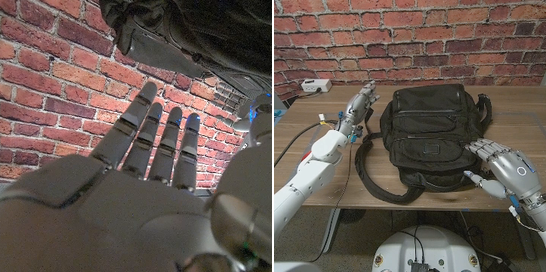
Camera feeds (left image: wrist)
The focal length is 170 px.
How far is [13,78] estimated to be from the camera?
737mm

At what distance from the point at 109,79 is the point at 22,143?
45.9 cm

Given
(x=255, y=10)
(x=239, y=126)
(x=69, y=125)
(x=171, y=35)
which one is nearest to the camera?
(x=255, y=10)

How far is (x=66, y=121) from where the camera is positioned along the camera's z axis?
837mm

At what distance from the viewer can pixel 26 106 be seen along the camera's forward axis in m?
0.786

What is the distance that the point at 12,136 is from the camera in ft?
2.741

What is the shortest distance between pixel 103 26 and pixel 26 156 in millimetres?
626

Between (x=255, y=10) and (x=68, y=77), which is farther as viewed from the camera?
(x=68, y=77)

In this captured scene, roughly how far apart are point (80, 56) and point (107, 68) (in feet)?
0.335

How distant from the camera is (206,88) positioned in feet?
2.884

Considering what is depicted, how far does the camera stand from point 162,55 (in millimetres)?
443

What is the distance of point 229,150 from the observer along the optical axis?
1157mm

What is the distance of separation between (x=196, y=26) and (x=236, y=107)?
476 mm

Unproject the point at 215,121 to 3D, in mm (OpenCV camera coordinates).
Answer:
(513, -85, 999)

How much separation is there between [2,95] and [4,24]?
0.754 ft

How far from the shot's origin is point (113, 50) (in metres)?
0.726

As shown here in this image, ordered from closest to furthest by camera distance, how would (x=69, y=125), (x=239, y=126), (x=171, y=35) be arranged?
(x=171, y=35) < (x=239, y=126) < (x=69, y=125)

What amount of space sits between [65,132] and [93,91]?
0.745 ft

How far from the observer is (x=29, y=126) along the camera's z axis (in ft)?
2.709

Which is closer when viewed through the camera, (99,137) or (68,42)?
(68,42)

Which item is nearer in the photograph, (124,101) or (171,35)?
(171,35)

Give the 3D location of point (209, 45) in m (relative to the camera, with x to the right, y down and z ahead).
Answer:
(0.066, -0.076, 0.142)

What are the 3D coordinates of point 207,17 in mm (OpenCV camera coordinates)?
(59, -90, 131)
